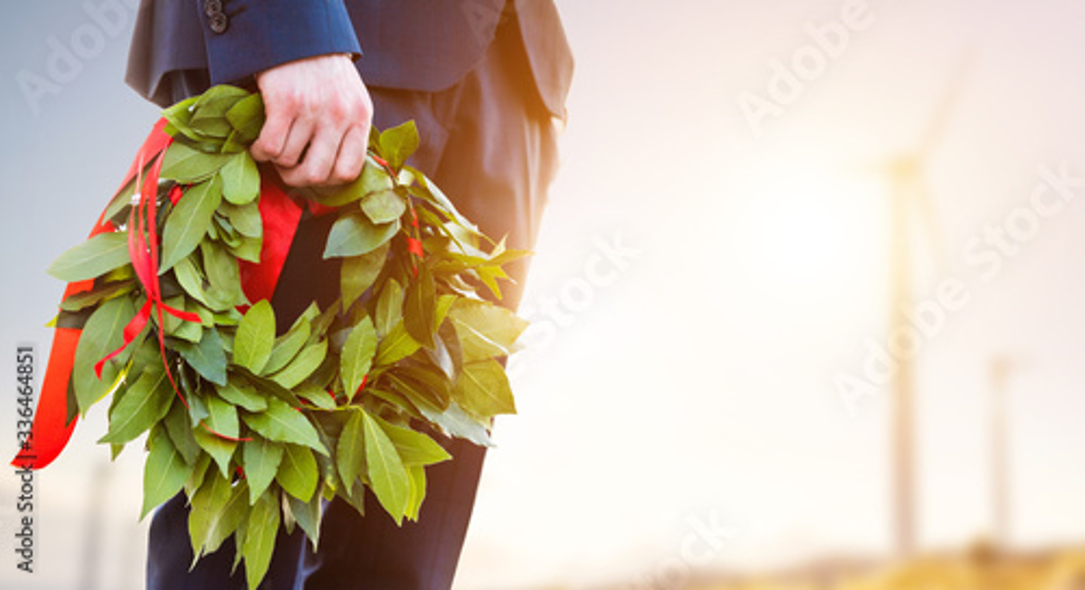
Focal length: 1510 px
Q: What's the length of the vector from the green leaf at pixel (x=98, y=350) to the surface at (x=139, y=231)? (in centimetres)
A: 8.3 centimetres
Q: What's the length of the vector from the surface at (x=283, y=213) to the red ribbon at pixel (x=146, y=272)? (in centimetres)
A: 11.3 centimetres
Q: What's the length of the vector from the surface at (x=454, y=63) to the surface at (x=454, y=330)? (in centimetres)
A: 23.4 centimetres
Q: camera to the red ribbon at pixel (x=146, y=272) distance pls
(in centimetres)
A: 99.2 centimetres
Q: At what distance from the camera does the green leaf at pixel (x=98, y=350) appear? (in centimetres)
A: 98.5 centimetres
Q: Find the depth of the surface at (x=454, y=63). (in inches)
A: 46.6 inches
